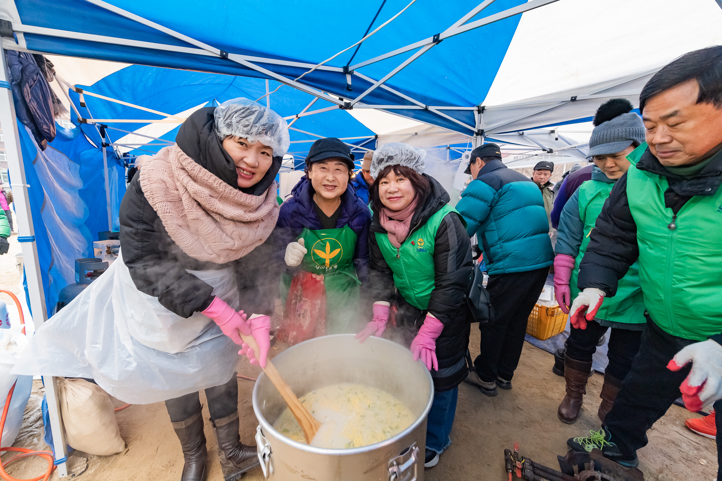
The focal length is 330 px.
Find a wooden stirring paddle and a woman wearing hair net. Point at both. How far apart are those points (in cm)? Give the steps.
Wooden stirring paddle: pixel (286, 394), depth ≈ 114.8 cm
Woman wearing hair net: pixel (419, 278), depth ≈ 139.2 cm
Offset across the image ≈ 62.2 cm
Depth offset = 139.2 - 114.8 = 24.4 cm
Total distance = √(offset across the image² + depth offset²) = √(62.2² + 24.4²) = 66.8 cm
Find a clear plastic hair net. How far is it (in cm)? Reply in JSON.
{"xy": [252, 124], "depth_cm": 108.4}
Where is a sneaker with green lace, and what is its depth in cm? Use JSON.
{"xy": [602, 446], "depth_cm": 130.1}
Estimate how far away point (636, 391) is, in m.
1.168
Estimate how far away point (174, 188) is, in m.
1.061
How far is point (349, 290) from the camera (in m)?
1.654
